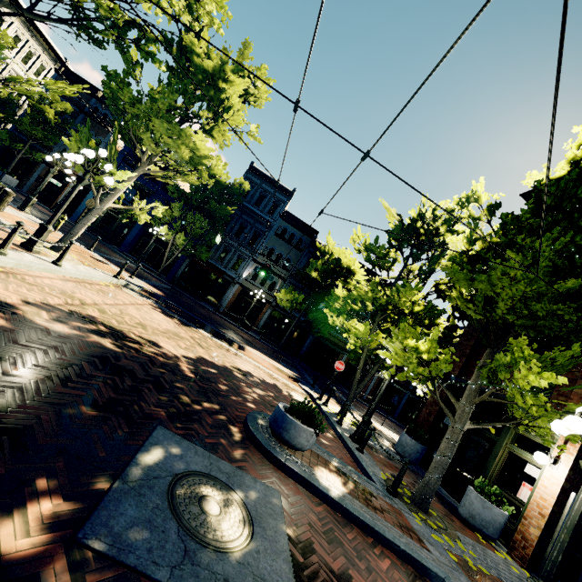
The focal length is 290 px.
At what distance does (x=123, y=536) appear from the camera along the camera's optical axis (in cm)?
236

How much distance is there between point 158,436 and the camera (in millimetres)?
3912

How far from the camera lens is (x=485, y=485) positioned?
8.56m

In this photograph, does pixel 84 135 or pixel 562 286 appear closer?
pixel 562 286

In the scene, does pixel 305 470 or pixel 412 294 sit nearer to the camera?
pixel 305 470

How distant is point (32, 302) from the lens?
5.61m

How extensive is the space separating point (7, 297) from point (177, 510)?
4975mm

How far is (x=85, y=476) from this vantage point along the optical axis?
270 centimetres

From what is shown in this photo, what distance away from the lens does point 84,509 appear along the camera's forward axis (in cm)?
241

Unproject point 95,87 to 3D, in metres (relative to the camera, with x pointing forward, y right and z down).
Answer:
(27.75, -18.69, -19.38)

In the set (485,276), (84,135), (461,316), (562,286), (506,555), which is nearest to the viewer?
(562,286)

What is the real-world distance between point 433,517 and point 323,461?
10.6 feet

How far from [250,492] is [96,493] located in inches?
78.3

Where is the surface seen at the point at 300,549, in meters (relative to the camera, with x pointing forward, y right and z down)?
(3.47, 0.11, 3.08)

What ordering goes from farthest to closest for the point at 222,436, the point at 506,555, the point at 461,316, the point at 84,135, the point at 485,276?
the point at 461,316, the point at 84,135, the point at 506,555, the point at 485,276, the point at 222,436

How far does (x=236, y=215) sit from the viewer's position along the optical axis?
29.6 m

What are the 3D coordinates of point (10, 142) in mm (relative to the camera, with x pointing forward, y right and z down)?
(22484, -21676, -11488)

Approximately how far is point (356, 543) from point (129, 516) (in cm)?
343

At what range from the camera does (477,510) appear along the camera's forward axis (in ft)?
26.2

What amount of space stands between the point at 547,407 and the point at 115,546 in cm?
690

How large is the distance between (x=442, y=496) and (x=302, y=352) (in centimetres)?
2012

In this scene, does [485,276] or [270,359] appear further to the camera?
[270,359]

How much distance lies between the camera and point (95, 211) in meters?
10.5
